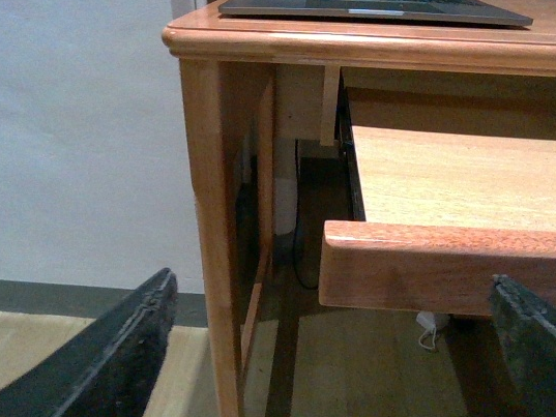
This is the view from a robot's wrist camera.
Operator: How far from the camera would you say the surface at [273, 228] is, in millimeters?
Robot: Approximately 1046 mm.
Operator: How far back from the lens is the surface at [287, 221], in millimeters?
Robot: Approximately 1062 mm.
Operator: depth from camera for the surface at [388, 341]
Give it in millimeters.
Robot: Approximately 931 mm.
Operator: In three-dimensional space, how far apart are the surface at [287, 221] and the surface at [262, 165], in millimeters?
Robot: Approximately 200 mm.
Operator: What's the camera depth reading for the surface at [458, 255], in millimeters?
Robot: Approximately 203 mm.
Operator: depth of the surface at [262, 165]
Give it in millimeters.
Robot: Approximately 923 mm.
Operator: How far is the surface at [80, 411] from me, looking through this camera, in millimeters?
Robot: Approximately 65 mm.
